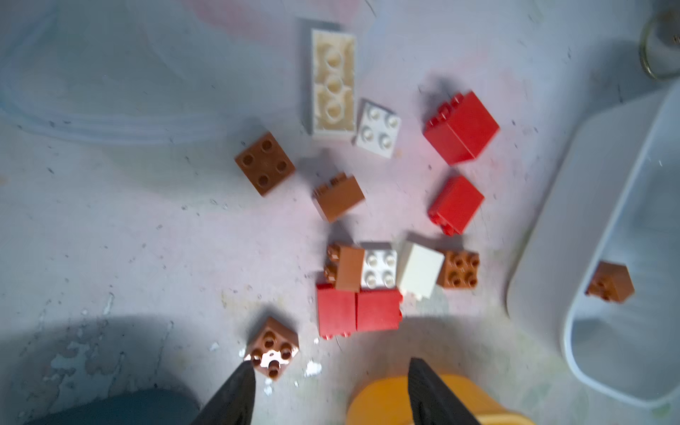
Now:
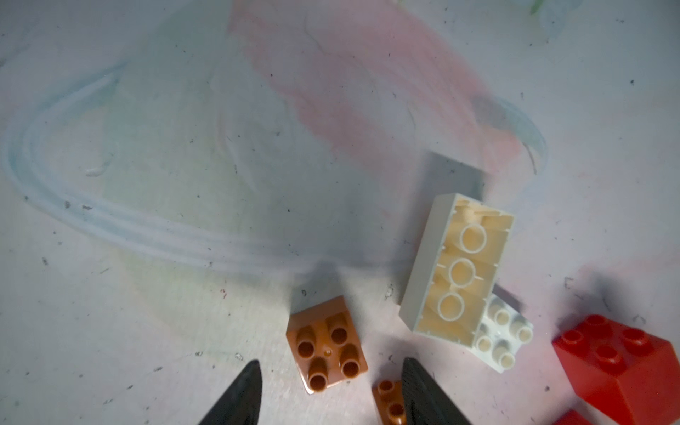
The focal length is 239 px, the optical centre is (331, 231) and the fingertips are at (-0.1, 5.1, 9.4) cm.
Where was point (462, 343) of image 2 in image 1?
[347, 130]
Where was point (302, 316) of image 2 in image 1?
[245, 154]
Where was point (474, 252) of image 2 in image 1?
[338, 69]
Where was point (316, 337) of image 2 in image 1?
[253, 152]
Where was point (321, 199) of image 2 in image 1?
[232, 72]
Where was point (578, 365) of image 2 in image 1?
[434, 135]
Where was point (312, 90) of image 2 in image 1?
out of view
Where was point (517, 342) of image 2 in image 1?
[392, 131]
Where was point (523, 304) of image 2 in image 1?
[396, 112]
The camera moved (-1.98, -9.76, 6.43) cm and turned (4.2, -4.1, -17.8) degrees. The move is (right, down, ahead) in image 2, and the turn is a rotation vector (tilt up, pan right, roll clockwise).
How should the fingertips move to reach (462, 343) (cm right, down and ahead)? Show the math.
Same point in image 1: (347, 130)
Lens distortion: small, but non-square pixels can throw off triangulation
Depth ≈ 11.6 cm
Right of the camera ≈ 6.4 cm
Down from the camera ≈ 5.1 cm
Offset = (right, down, depth) - fingertips = (6.4, 5.1, 11.6) - (-0.1, 5.1, 9.4) = (6.5, 0.0, 2.2) cm
Between the fingers? no
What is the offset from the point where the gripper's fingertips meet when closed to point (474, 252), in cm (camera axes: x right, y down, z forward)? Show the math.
Same point in image 1: (338, 69)
Lens distortion: small, but non-square pixels can throw off triangulation
Depth ≈ 11.6 cm
Right of the camera = (x - centre x) × depth / focal length = (474 - 331) × 11.6 / 239 = 6.9 cm
Down from the camera = (y - centre y) × depth / focal length = (252 - 231) × 11.6 / 239 = 1.0 cm
Offset = (right, down, depth) - fingertips = (6.9, 1.0, 11.6) - (-0.1, 5.1, 9.4) = (7.0, -4.1, 2.2) cm
Between the fingers? no
